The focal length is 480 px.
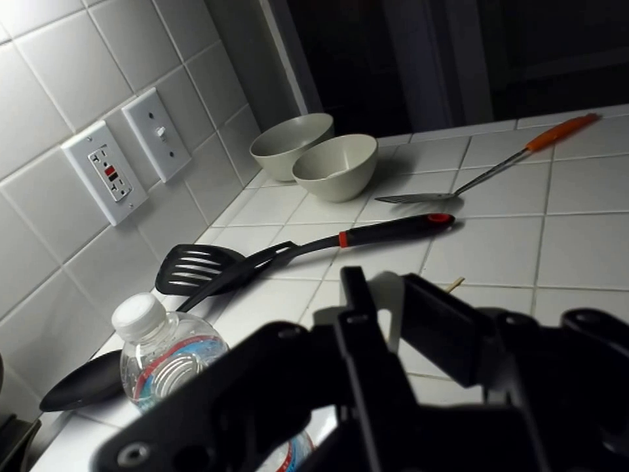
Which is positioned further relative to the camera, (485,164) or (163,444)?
(485,164)

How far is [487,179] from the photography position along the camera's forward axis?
0.61 m

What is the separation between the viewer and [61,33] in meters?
0.56

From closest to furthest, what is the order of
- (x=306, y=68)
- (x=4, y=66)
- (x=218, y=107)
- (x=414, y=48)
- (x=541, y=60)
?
(x=4, y=66) → (x=218, y=107) → (x=306, y=68) → (x=414, y=48) → (x=541, y=60)

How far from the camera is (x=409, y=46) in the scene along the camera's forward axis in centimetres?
163.7

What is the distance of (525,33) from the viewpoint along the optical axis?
2.52 metres

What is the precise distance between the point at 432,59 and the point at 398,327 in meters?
1.65

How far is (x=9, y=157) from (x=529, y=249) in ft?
1.80

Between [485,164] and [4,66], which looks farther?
[485,164]

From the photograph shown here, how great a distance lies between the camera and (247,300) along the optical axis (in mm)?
573

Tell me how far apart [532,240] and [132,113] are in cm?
51.4

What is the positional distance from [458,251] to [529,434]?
45.3cm

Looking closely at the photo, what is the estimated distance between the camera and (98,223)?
60.0cm

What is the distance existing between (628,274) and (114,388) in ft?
1.64

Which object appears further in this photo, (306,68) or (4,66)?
(306,68)

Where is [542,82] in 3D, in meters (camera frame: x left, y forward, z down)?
(-1.210, 2.607, -0.815)

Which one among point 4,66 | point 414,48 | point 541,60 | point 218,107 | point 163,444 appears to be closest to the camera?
point 163,444

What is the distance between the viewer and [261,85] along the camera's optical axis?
2.944 ft

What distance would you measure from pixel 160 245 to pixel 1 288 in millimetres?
220

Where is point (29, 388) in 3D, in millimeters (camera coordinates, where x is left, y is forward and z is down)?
(318, 524, 170)

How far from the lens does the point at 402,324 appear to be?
15.1 centimetres

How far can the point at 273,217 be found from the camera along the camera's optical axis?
2.378ft

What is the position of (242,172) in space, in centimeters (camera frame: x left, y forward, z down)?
(12.8, 84.5, -11.2)
